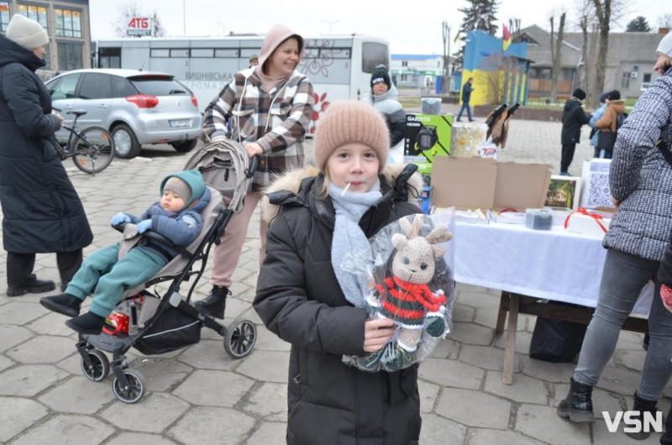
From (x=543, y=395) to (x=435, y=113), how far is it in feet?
8.94

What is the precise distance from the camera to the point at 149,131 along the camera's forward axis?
11.4 metres

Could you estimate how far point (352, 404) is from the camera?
1.68 meters

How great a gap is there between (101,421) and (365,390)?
1.83 metres

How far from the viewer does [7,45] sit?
388cm

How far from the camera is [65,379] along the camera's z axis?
3.25 m

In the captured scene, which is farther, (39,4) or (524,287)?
(39,4)

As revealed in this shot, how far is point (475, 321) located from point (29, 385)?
3.05m

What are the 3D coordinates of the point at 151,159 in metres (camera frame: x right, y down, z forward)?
(-3.98, -1.37, 11.80)

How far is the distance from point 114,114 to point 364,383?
11124 millimetres

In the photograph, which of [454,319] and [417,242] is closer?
[417,242]

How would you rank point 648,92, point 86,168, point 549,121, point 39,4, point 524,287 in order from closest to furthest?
point 648,92, point 524,287, point 86,168, point 549,121, point 39,4

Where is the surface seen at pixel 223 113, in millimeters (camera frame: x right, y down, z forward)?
(-793, -769, 3867)

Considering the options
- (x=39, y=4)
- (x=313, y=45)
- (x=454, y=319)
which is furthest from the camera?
(x=39, y=4)

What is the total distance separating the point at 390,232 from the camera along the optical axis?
158cm

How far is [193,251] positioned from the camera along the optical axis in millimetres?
3229

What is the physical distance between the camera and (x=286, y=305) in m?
1.62

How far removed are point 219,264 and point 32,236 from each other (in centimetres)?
152

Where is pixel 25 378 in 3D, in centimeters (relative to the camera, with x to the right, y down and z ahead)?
(-185, 93, 326)

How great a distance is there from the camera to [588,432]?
2.89m

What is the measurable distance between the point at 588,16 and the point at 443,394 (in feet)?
126

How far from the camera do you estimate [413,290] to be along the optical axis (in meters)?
1.50

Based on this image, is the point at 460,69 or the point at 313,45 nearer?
the point at 313,45
